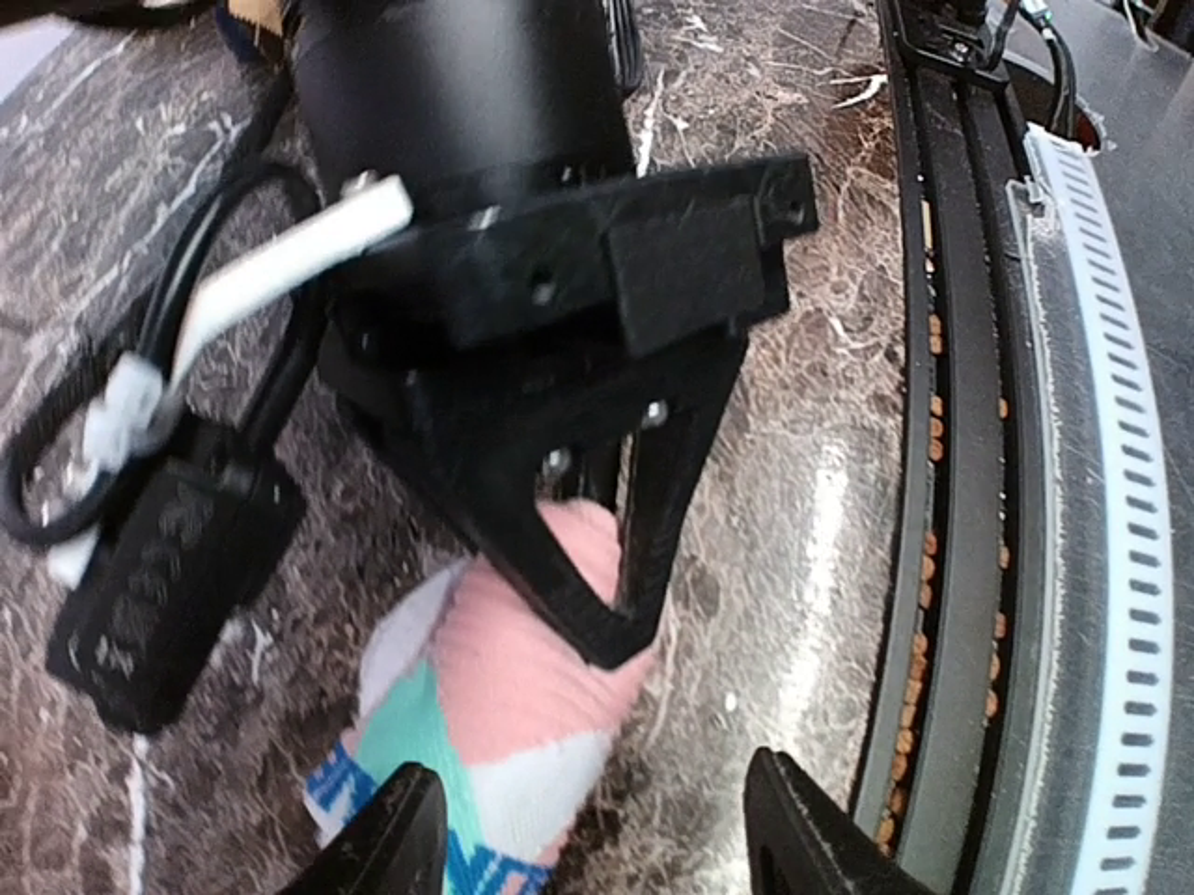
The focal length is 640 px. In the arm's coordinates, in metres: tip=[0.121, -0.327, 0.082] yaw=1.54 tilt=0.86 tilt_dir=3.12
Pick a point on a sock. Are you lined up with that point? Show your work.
Sock: at (487, 700)
Spot straight below the gripper: (594, 771)
Error right in the image ≈ -0.020 m
Error up in the image ≈ 0.015 m
Image right, in the arm's axes = (cos(yaw), sin(yaw)) = (cos(1.54), sin(1.54)) = (0.031, 1.000)
Image up, in the arm's axes = (-sin(yaw), cos(yaw)) = (-1.000, 0.031)
Move = error right × image right + error up × image up = -0.020 × (0.031, 1.000) + 0.015 × (-1.000, 0.031) = (-0.016, -0.020) m
Target = tip + move = (0.121, -0.327) + (-0.016, -0.020) = (0.105, -0.347) m
Distance to move = √((-0.016)² + (-0.020)²) = 0.026 m
Lined up (within 0.02 m)? 0.026 ≥ 0.02, so no
